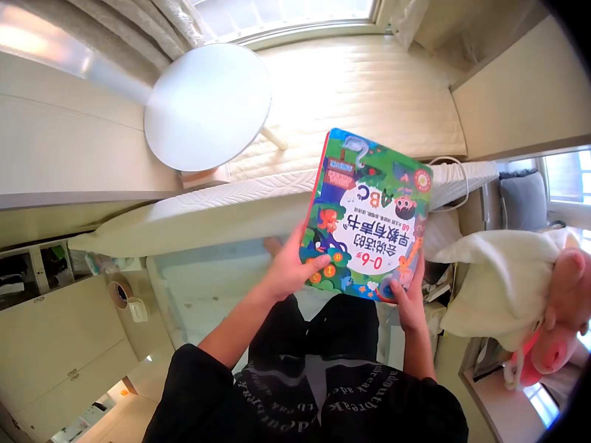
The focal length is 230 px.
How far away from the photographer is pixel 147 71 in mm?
504

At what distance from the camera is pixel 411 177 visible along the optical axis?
41.7cm

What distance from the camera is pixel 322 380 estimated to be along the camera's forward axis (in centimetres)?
30.1

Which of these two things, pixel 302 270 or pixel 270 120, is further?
pixel 270 120

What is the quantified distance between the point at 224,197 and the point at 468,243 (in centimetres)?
95.5

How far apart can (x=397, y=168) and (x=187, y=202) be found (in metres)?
0.517

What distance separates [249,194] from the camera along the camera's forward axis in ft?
1.818

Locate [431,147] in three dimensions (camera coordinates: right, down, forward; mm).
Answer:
(547, -281, 752)

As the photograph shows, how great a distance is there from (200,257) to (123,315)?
1342mm

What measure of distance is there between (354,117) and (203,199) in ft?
1.980

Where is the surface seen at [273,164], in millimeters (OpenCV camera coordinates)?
(-76, -206, 810)

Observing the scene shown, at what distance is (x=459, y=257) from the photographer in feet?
2.615

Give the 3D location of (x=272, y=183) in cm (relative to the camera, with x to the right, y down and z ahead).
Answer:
(-5.6, -9.3, 55.1)

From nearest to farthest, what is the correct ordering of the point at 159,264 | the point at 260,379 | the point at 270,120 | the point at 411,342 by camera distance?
the point at 260,379, the point at 411,342, the point at 270,120, the point at 159,264

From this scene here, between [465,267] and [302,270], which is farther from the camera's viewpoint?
[465,267]

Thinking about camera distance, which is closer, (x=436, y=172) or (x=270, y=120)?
(x=436, y=172)

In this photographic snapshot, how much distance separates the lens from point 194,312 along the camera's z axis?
1334 mm

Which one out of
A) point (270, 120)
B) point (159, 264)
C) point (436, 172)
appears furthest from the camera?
point (159, 264)

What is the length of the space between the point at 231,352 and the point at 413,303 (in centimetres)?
34.8

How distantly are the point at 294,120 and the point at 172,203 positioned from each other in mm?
517

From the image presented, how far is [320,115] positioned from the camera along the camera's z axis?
0.771 metres

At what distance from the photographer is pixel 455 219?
0.948m

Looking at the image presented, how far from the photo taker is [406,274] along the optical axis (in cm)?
40.8
